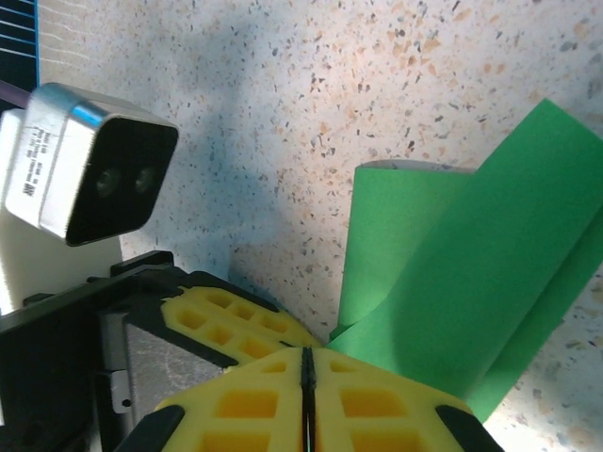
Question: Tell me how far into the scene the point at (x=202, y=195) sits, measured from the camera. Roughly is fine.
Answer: 20 centimeters.

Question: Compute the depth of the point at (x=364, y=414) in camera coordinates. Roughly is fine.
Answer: 7 centimeters.

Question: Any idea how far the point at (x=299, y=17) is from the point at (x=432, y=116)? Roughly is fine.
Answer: 7 centimeters.

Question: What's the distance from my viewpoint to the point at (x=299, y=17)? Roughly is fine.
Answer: 14 centimeters.

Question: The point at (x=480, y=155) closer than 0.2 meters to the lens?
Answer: Yes.

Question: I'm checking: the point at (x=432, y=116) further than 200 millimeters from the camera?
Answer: No.

